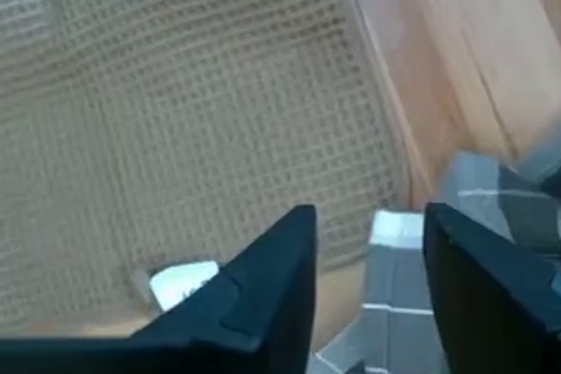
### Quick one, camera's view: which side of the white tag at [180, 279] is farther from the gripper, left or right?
left

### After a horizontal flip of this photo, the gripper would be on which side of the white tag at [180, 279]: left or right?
left

